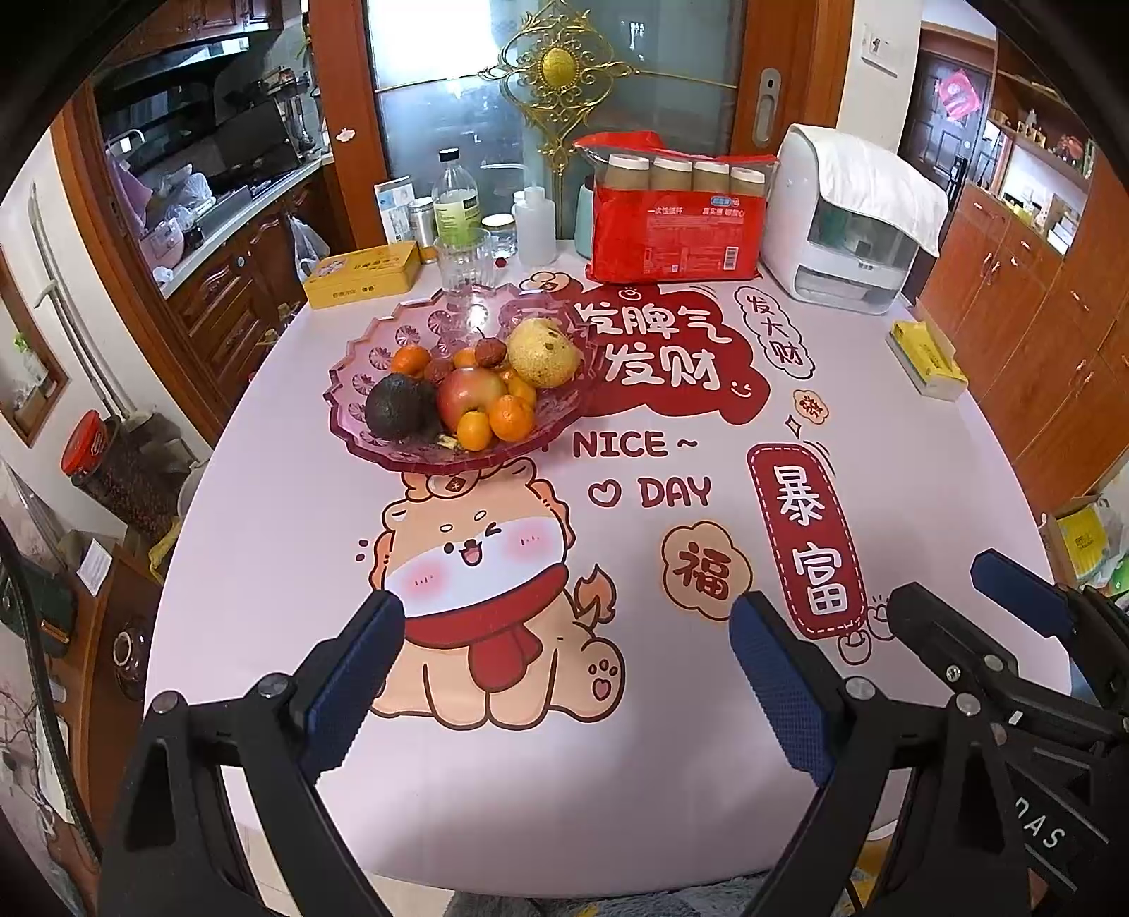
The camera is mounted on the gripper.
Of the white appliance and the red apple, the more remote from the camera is the white appliance.
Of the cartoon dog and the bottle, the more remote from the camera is the bottle.
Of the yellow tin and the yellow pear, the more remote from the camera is the yellow tin.
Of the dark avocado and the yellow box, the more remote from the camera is the yellow box.
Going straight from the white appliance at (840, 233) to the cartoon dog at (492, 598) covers 0.685m.
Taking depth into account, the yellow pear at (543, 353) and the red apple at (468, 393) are 0.077m apart.
